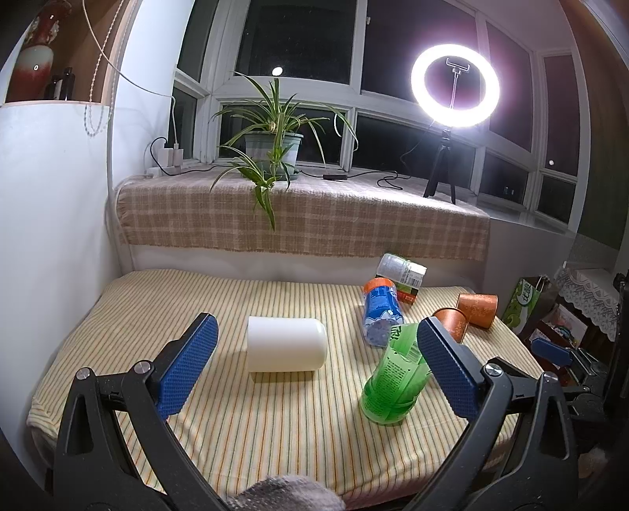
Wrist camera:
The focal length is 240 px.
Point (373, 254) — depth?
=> 53.1 centimeters
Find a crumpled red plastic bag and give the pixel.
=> This image doesn't seem to have a crumpled red plastic bag in it.
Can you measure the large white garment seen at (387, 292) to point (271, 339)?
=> I don't see the large white garment anywhere in the frame.
